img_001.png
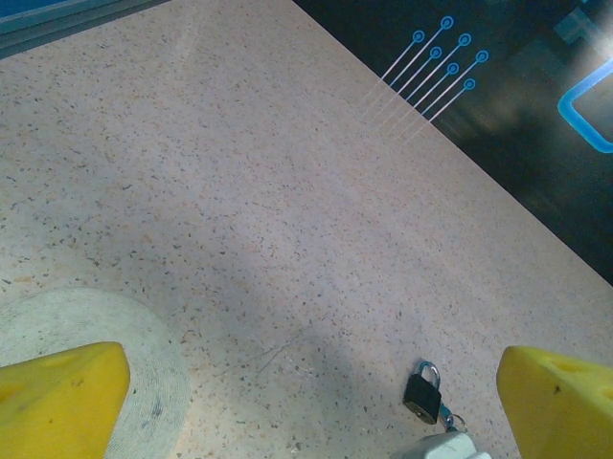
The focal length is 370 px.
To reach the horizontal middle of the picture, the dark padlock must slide left.
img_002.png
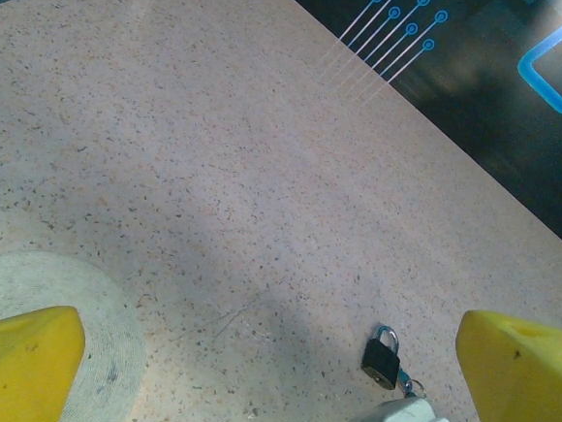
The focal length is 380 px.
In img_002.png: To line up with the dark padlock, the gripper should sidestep right.
